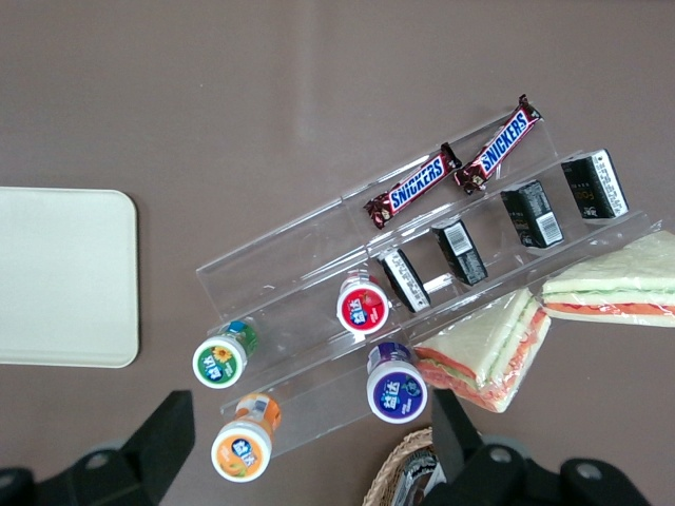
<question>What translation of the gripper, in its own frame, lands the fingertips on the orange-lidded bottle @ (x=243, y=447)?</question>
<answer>left 8.4 cm, down 15.5 cm and forward 20.3 cm</answer>
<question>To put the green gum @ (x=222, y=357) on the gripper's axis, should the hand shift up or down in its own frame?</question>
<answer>down</answer>
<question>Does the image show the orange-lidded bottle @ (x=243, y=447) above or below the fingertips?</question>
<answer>below</answer>
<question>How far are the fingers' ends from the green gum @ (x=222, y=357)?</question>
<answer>~31.2 cm</answer>
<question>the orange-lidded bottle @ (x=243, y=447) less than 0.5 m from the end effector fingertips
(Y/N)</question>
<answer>Y</answer>
